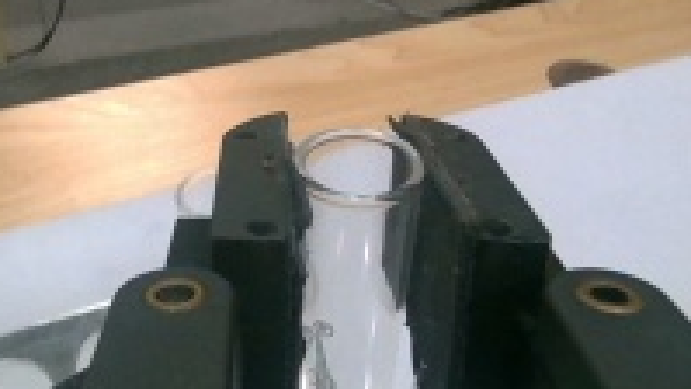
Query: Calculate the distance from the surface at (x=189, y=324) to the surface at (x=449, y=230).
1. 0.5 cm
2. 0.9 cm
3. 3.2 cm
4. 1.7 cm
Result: 3
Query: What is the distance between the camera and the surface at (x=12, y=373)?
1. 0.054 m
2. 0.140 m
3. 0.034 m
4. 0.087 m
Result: 2
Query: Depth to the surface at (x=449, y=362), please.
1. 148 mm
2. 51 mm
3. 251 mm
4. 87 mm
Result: 4
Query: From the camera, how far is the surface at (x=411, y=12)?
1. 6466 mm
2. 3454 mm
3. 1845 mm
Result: 3
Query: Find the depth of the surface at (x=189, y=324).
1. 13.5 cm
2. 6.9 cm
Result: 2
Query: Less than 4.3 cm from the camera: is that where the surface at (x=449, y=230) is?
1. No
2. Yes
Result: 1
